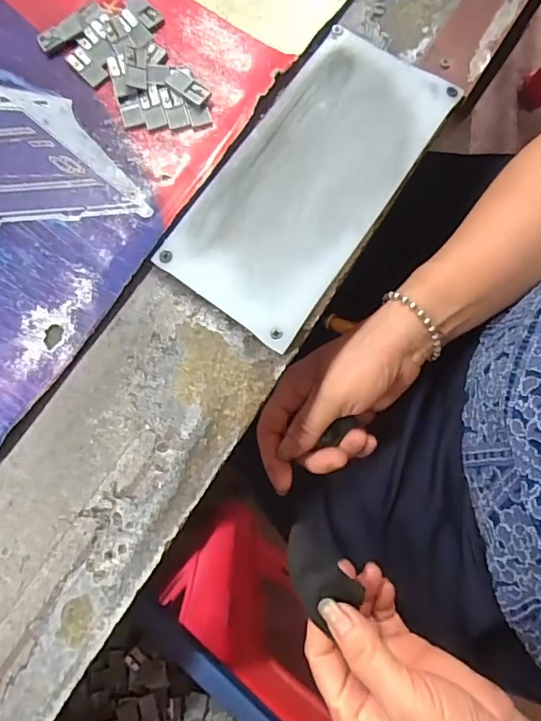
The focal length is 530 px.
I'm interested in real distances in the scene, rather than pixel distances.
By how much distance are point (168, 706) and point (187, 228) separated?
35.0cm

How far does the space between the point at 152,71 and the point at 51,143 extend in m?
0.078

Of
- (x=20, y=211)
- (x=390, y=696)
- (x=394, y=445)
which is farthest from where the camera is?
(x=394, y=445)

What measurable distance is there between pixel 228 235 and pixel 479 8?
0.227m

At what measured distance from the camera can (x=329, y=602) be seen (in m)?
0.306

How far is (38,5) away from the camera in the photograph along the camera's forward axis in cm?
33.8

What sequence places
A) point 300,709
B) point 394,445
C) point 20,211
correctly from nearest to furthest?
point 20,211 → point 394,445 → point 300,709

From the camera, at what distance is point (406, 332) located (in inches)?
13.46

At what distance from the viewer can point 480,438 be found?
13.54 inches

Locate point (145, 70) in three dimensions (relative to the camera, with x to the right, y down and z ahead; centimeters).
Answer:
(-7.8, -18.4, 31.9)

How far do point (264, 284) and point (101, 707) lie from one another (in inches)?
13.55

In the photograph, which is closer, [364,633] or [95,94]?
[364,633]

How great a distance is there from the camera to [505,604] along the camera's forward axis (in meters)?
0.339

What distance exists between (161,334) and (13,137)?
158mm

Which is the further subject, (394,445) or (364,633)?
(394,445)

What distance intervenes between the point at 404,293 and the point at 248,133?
0.145 m

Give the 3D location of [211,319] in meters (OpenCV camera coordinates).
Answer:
(-0.034, -0.025, 0.305)

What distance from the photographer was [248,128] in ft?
1.029

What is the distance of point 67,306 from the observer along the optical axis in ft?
0.990

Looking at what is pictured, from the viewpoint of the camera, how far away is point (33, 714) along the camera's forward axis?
0.278 metres

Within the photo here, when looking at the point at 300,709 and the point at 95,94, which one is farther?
the point at 300,709

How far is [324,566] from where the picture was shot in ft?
1.025

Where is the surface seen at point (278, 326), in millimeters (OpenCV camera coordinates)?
(5, -21, 298)
